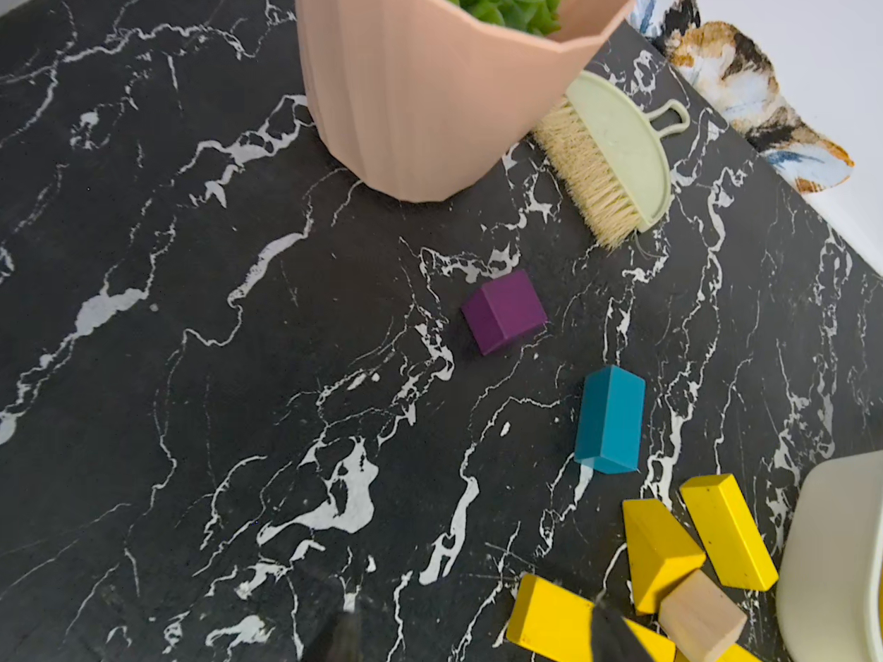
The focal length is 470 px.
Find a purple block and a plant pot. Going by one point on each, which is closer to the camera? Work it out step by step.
Purple block: pixel (504, 311), depth: about 23.9 cm
Plant pot: pixel (429, 88), depth: about 17.6 cm
Comparison: 17.6 < 23.9
Closer: plant pot
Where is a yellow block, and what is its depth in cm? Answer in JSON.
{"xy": [721, 514], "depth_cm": 27.2}
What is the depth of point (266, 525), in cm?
20.0
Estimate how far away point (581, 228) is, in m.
0.315
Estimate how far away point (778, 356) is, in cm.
36.4
